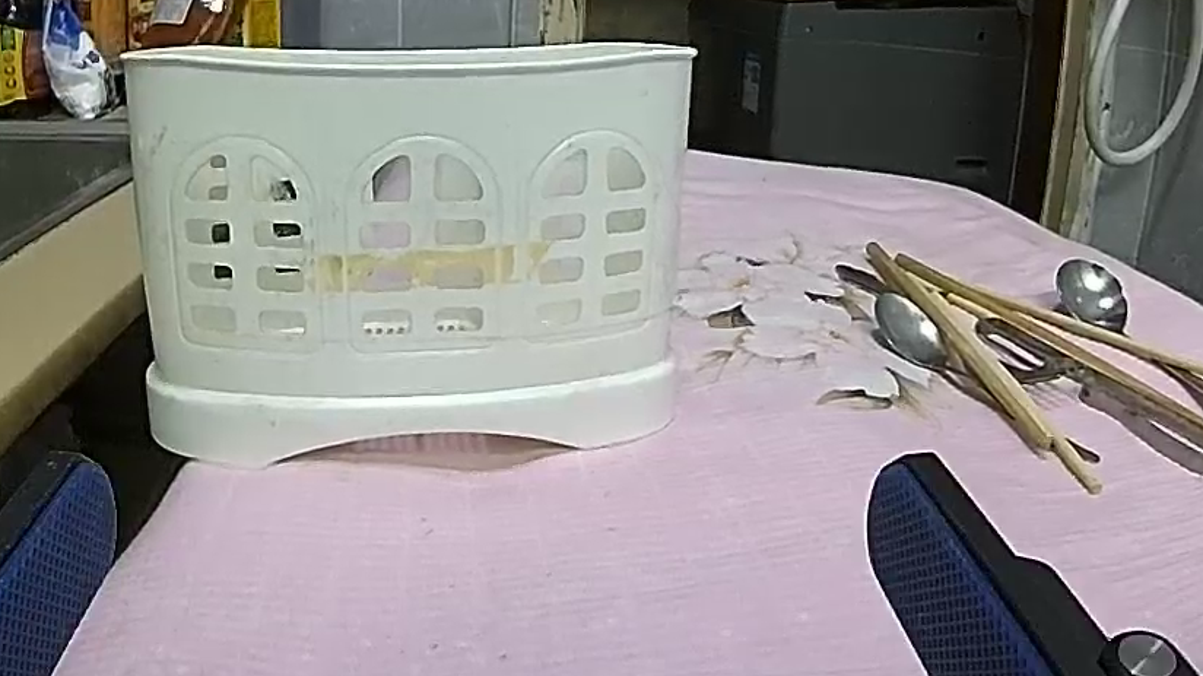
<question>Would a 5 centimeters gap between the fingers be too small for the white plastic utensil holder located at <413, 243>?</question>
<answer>Yes.</answer>
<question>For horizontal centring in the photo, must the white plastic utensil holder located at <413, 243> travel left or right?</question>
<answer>right</answer>
